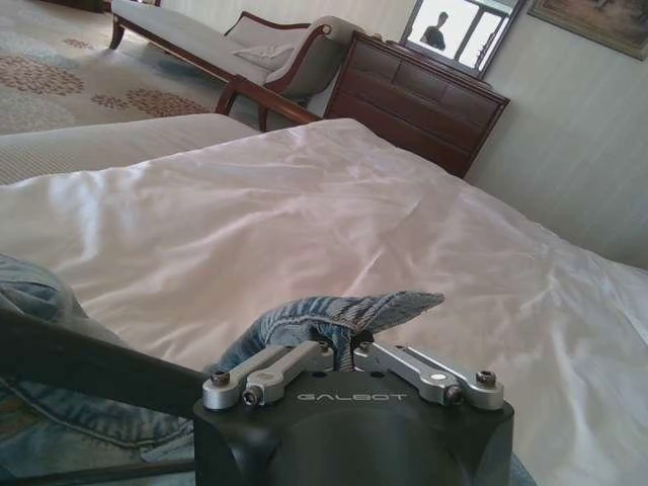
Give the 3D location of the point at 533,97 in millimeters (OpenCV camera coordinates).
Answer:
(1582, -1094, 2906)

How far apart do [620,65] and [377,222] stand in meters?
2.901

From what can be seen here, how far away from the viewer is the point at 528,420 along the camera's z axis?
0.513 m

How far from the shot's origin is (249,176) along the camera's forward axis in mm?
797

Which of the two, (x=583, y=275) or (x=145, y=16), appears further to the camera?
(x=145, y=16)

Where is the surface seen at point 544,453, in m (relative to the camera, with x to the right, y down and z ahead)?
(0.276, 0.255, 0.481)

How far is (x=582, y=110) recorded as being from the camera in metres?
2.819

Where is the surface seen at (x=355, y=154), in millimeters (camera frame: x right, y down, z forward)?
(109, -270, 1177)

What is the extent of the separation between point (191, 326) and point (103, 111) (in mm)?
2313

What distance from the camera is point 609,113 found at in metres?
2.763

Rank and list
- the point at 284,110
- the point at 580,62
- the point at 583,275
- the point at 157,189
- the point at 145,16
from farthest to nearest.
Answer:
the point at 145,16 > the point at 580,62 > the point at 284,110 > the point at 583,275 > the point at 157,189

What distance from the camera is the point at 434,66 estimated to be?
8.693 feet

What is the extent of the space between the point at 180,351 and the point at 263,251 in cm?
21.9

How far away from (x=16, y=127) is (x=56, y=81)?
2.462ft

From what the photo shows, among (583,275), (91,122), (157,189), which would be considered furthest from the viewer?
(91,122)

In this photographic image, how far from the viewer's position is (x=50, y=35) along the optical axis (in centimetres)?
301.8

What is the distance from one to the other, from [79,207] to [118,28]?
3.548 metres

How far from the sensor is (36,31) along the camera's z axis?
297.3cm

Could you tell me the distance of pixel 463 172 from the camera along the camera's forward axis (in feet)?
9.229

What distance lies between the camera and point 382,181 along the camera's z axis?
1052mm

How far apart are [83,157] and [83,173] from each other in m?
0.455

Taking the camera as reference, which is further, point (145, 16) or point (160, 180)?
point (145, 16)

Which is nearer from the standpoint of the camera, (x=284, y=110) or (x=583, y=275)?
(x=583, y=275)
